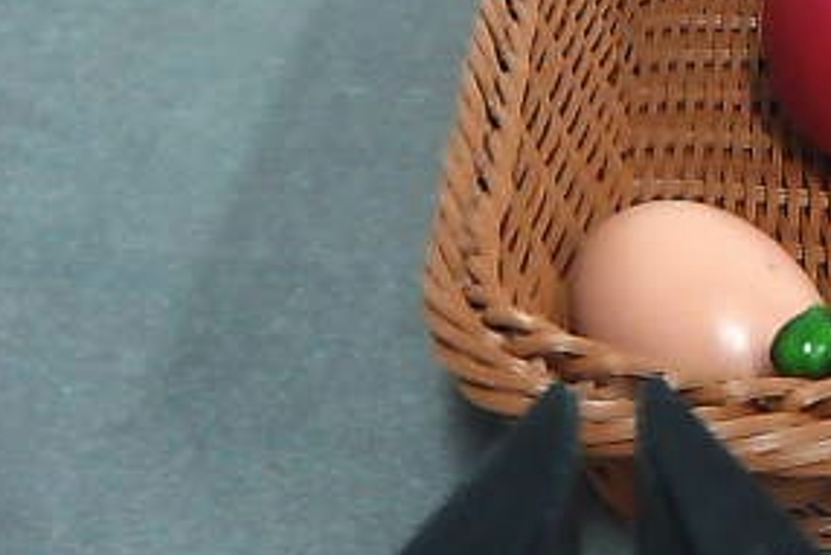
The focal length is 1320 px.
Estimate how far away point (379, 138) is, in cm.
35.4
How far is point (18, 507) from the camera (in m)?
0.247
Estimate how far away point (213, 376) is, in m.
0.278
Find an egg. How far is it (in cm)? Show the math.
Pixel: (681, 283)
Edge pixels: (586, 243), (777, 328)
Size in the image = sqrt((777 - 586)**2 + (328 - 243)**2) = 209 px
True size ~ 4.2 cm
Distance = focal length * true size / size in the image = 1320 * 4.2 / 209 = 26.5 cm
